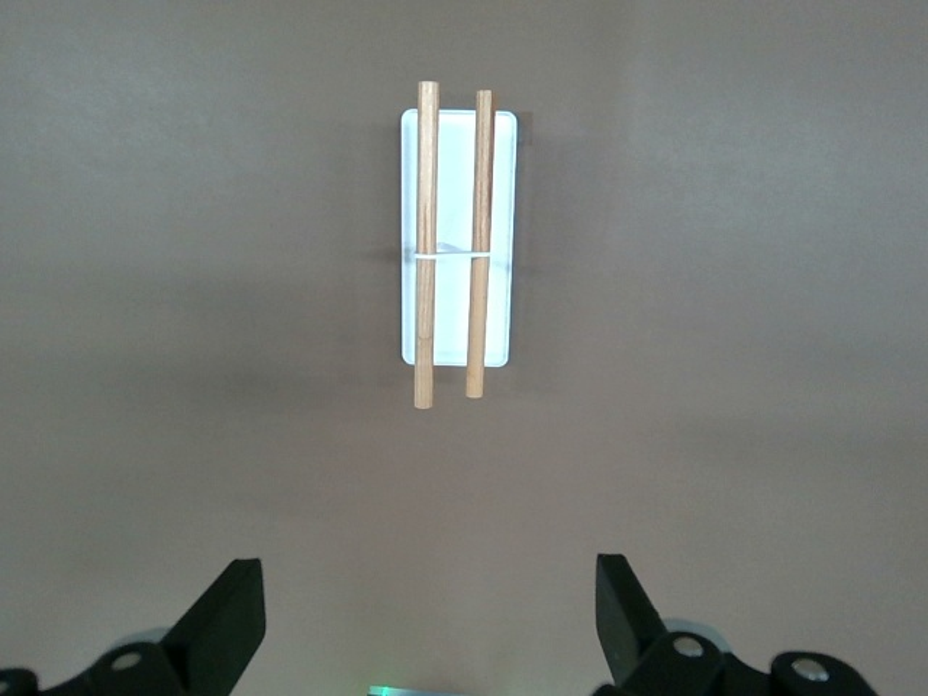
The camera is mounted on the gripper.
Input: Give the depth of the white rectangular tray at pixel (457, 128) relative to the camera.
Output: Roughly 20.0 in.
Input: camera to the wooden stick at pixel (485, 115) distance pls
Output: Roughly 16.2 in.
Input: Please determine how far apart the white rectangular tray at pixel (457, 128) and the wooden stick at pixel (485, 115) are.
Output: Roughly 4.1 in.
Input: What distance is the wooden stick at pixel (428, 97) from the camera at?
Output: Roughly 15.0 in.
